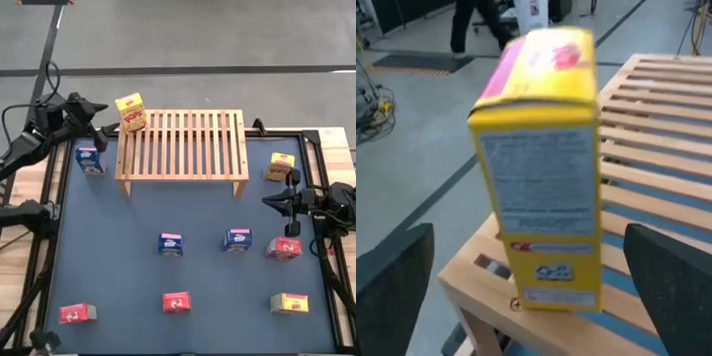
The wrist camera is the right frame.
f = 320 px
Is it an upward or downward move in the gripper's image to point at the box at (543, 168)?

up

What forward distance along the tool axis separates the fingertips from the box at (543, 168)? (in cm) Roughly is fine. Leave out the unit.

1

